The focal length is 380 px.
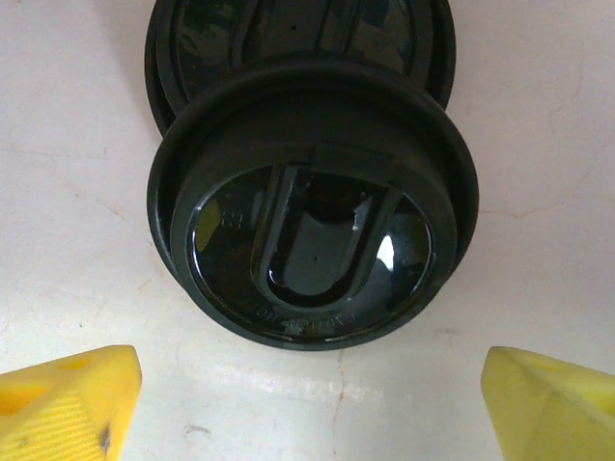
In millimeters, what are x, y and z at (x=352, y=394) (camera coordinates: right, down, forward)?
(17, 60, 139)

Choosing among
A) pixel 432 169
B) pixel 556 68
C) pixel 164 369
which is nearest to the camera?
pixel 432 169

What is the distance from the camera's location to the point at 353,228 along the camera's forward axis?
0.09 metres

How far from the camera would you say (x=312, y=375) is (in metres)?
0.14

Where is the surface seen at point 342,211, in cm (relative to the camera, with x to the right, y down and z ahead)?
(0.8, -0.4, 8.8)

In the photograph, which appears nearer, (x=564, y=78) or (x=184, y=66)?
(x=184, y=66)

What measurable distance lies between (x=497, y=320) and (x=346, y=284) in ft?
0.22

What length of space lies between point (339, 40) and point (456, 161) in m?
0.04

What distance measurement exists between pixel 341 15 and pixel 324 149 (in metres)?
0.04

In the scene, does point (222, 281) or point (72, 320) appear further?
point (72, 320)

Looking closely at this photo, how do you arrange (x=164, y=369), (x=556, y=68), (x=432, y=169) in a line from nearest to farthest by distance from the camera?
(x=432, y=169) < (x=556, y=68) < (x=164, y=369)

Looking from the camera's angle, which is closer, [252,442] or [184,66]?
[184,66]

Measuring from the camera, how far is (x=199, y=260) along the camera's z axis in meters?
0.10

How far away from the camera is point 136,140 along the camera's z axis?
13.3 cm

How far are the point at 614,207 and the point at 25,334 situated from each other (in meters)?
0.22

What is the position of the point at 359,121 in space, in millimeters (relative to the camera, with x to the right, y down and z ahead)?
(11, -24, 82)

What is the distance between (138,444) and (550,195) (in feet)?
0.58

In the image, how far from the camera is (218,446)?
0.15 m

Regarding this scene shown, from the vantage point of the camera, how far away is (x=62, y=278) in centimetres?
14.2

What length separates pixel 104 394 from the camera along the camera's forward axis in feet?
0.26

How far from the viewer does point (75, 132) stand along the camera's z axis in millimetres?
134

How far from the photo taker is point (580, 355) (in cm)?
13.1

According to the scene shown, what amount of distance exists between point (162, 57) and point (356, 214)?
0.07 metres
